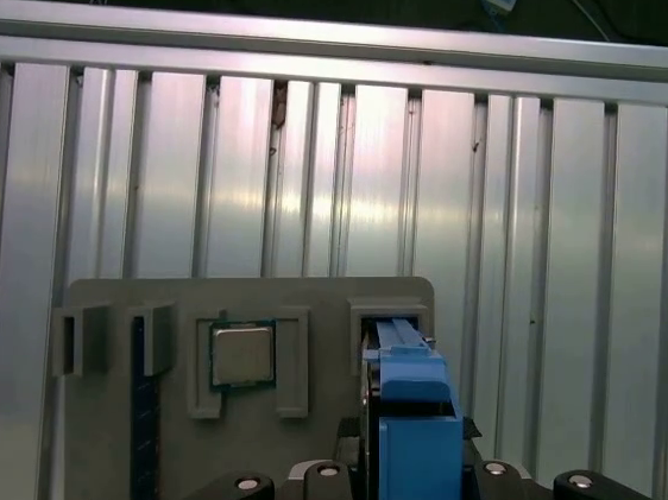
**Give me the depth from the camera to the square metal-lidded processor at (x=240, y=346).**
257 millimeters.

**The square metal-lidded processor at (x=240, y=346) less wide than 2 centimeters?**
No.

